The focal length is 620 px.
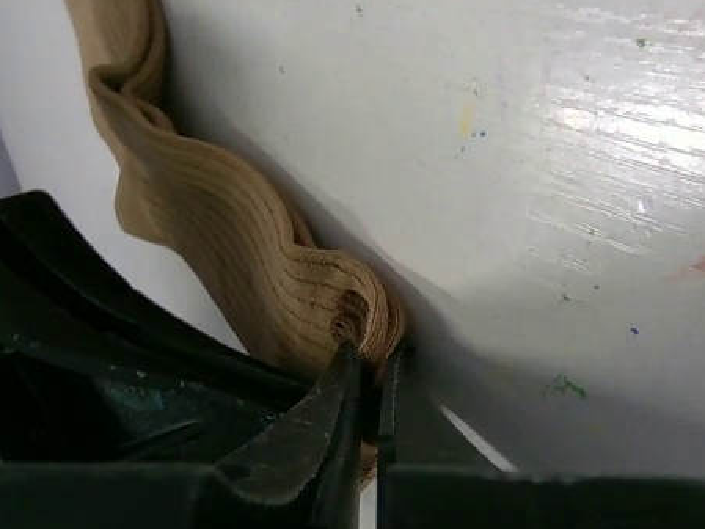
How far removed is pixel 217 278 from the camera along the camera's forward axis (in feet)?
0.603

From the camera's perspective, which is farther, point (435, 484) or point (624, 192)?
point (624, 192)

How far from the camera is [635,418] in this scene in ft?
0.323

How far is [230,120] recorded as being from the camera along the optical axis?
182 millimetres

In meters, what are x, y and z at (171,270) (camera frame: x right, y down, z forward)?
(-0.081, 0.003, 0.286)

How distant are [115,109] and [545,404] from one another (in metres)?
0.150

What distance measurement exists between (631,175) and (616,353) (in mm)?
30

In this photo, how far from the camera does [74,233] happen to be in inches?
7.58

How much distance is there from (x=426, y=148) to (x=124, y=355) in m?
0.095

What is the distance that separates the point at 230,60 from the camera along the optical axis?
170 millimetres

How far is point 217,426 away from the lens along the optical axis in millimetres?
161

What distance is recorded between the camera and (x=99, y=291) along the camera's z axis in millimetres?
180

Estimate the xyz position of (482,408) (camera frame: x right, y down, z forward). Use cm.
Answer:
(2.8, 3.1, 13.2)

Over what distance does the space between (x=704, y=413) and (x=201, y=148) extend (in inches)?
5.45

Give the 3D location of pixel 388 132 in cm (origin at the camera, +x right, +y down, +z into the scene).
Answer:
(0.7, -2.7, 12.6)

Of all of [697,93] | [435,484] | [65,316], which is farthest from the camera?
[65,316]

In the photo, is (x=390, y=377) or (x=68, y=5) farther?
(x=68, y=5)

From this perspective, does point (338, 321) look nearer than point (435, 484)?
No

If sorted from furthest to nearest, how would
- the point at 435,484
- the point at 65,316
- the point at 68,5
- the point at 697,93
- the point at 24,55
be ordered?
1. the point at 24,55
2. the point at 68,5
3. the point at 65,316
4. the point at 697,93
5. the point at 435,484

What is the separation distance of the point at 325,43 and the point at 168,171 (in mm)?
72

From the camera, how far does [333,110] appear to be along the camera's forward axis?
13.8cm

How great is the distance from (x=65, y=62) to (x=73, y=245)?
161 millimetres

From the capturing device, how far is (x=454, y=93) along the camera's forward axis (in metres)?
0.107
